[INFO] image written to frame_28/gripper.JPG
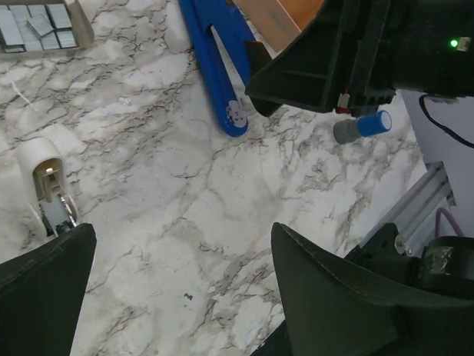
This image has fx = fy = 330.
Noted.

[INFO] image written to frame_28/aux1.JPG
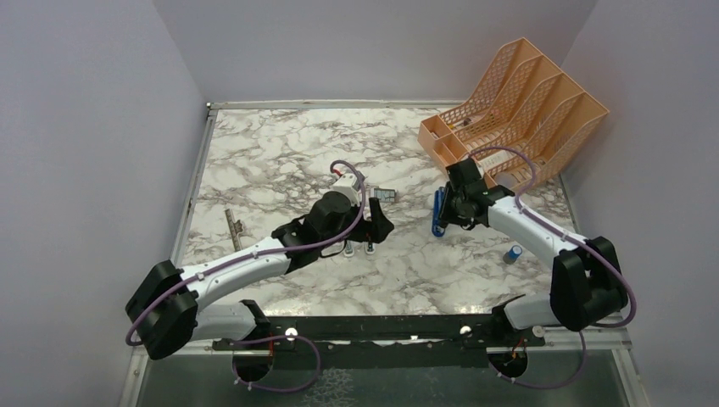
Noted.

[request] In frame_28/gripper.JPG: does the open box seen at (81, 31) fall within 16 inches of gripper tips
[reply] Yep.
